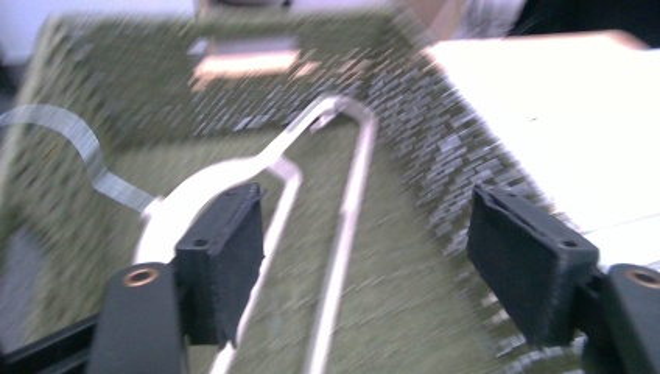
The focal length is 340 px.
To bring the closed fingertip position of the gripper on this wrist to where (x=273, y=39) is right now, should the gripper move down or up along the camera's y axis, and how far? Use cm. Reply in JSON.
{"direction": "up", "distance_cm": 12.7}

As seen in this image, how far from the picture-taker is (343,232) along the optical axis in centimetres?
27.8

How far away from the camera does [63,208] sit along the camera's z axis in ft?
0.634

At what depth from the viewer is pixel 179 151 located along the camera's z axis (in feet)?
1.028

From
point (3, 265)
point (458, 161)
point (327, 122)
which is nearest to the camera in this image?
point (3, 265)

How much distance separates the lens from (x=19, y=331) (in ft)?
0.497

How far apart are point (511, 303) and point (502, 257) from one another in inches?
0.43

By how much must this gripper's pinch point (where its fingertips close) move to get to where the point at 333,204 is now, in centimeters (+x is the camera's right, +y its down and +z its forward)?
(-0.7, 0.8, 18.6)

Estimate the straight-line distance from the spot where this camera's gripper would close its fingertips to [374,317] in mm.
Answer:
158

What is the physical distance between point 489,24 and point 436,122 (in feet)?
6.193

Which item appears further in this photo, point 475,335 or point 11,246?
point 475,335

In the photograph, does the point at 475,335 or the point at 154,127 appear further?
the point at 154,127

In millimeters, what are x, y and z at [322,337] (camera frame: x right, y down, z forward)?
(-5, 102, 229)

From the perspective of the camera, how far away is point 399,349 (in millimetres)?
232

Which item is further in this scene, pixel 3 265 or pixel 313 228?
pixel 313 228

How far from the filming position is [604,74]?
51.4 centimetres

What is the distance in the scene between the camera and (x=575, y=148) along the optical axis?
0.394 m

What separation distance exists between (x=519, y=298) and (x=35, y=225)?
208mm

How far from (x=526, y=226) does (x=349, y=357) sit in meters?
0.184

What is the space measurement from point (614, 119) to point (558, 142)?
4.69 inches

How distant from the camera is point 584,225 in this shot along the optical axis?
32.1 centimetres

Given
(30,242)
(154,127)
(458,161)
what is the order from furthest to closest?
1. (154,127)
2. (458,161)
3. (30,242)

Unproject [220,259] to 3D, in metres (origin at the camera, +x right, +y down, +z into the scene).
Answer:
(-0.023, 0.015, 0.069)

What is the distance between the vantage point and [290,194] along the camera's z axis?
0.300 meters

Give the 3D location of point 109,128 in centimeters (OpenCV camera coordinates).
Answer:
(-19.2, -5.1, 29.2)

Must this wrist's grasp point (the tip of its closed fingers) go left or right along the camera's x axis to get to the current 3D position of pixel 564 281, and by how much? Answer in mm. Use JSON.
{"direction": "right", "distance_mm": 37}

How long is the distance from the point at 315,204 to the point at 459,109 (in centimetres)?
14.0
